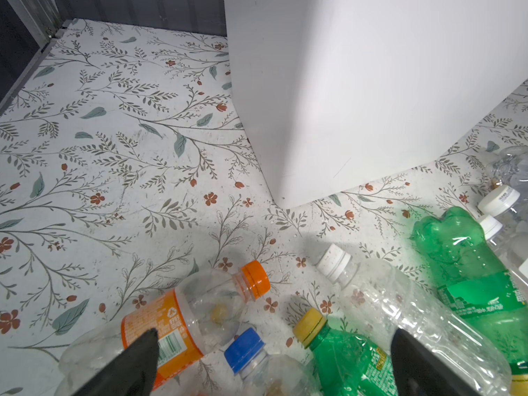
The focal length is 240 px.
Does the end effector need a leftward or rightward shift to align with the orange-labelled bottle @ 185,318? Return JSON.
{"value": "left"}
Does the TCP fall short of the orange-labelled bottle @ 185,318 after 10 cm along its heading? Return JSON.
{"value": false}
